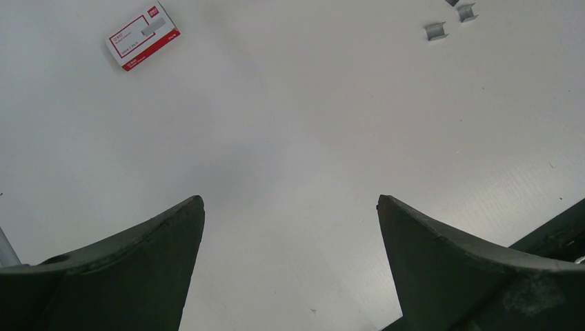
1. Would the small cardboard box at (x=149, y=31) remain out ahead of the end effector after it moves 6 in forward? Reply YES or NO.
YES
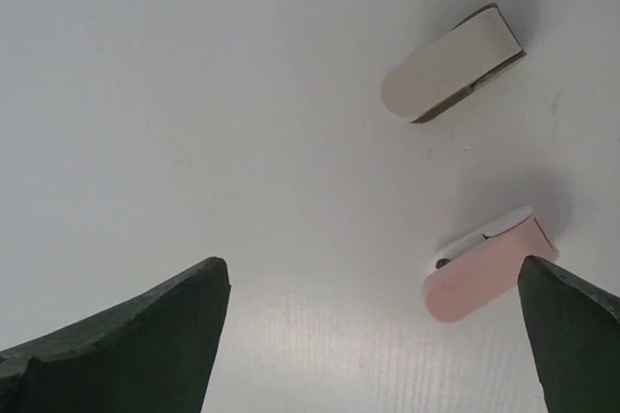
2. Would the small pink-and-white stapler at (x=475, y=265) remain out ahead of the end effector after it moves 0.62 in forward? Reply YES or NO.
YES
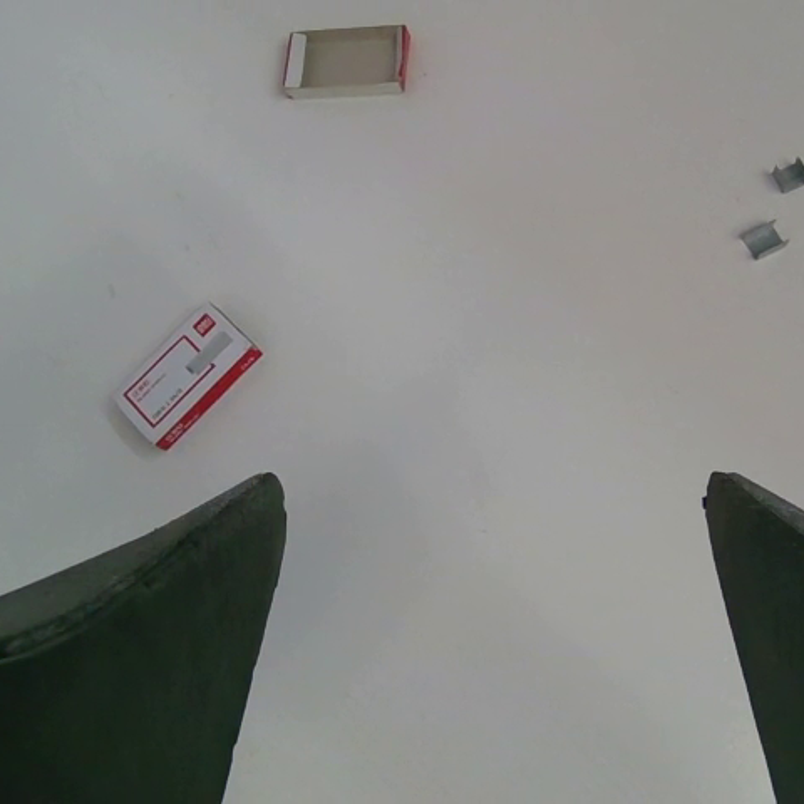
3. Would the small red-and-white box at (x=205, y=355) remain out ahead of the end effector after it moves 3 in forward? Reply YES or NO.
YES
